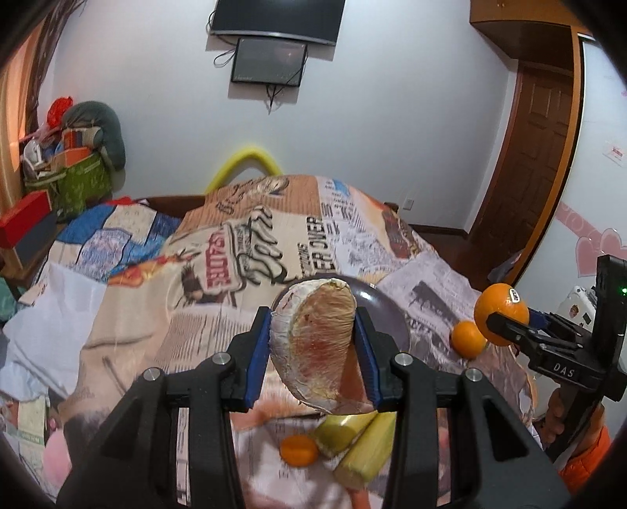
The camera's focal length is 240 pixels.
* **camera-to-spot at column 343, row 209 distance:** 67.4 centimetres.
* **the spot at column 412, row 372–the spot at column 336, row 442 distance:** 16.5 centimetres.
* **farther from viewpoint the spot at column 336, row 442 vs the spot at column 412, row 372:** The spot at column 336, row 442.
